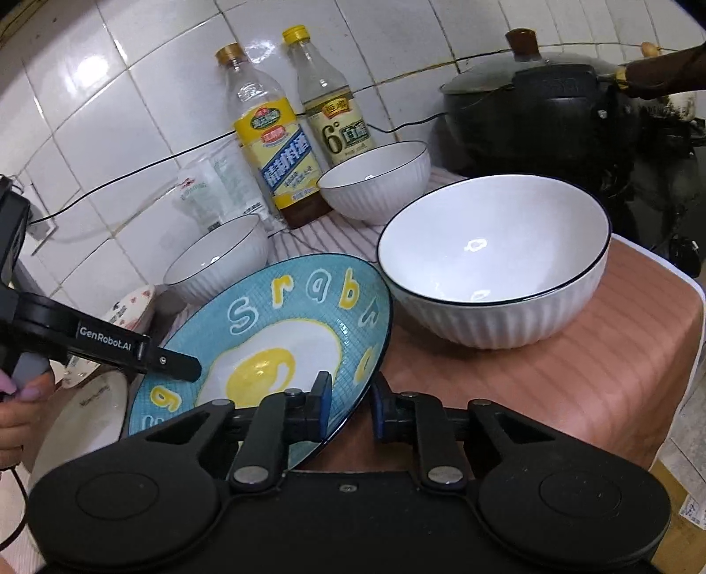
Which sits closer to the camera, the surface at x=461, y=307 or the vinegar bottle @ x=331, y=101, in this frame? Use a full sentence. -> The surface at x=461, y=307 and the vinegar bottle @ x=331, y=101 differ in depth, and the closer of them is the surface at x=461, y=307.
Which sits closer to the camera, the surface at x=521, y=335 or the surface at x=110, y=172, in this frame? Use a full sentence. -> The surface at x=521, y=335 and the surface at x=110, y=172 differ in depth, and the closer of them is the surface at x=521, y=335.
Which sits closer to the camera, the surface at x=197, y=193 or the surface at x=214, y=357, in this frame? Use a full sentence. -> The surface at x=197, y=193 and the surface at x=214, y=357 differ in depth, and the closer of them is the surface at x=214, y=357.
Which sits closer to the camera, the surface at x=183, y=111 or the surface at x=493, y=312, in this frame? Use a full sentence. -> The surface at x=183, y=111 and the surface at x=493, y=312 differ in depth, and the closer of them is the surface at x=493, y=312.
